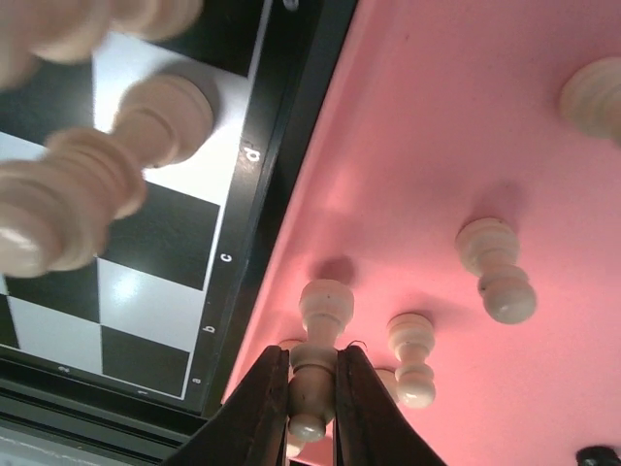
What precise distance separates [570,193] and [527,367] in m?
0.071

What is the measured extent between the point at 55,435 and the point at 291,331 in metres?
0.188

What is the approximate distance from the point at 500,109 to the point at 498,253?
35 millimetres

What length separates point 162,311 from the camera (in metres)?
0.120

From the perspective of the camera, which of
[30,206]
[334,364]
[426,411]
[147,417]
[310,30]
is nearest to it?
[30,206]

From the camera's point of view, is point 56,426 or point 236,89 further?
point 56,426

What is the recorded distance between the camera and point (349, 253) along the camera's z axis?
11.5cm

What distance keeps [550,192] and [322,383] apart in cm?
7.4

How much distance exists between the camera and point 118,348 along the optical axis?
135 mm

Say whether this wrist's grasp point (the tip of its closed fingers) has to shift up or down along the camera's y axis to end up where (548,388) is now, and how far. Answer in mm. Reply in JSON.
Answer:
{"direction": "down", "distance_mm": 24}

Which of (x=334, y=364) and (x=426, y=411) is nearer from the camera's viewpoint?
(x=334, y=364)

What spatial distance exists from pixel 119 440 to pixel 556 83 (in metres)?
0.260

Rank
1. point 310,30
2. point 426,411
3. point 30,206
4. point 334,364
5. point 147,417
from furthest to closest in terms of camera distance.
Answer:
1. point 147,417
2. point 426,411
3. point 334,364
4. point 310,30
5. point 30,206

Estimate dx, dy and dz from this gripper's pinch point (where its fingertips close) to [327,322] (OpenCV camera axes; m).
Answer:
(0.004, -0.009, 0.010)

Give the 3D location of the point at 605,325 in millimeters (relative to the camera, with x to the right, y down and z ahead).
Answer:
(93, 29, 119)

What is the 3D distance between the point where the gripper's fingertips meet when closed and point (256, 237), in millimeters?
36

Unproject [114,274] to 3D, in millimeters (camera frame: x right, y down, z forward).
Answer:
(-59, 13, 113)

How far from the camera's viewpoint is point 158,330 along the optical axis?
0.413 feet

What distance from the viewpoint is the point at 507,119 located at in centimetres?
8.7

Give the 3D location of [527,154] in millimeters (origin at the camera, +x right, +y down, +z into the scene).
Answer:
(52, -19, 91)

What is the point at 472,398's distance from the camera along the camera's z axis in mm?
148

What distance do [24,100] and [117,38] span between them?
0.096 feet

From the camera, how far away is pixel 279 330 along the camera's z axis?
139 millimetres

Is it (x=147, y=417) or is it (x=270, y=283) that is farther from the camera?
(x=147, y=417)

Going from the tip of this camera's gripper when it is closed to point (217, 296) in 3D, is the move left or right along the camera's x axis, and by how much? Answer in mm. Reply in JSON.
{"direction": "left", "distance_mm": 29}

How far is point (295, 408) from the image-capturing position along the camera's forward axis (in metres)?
0.086

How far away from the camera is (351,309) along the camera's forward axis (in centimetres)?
11.5
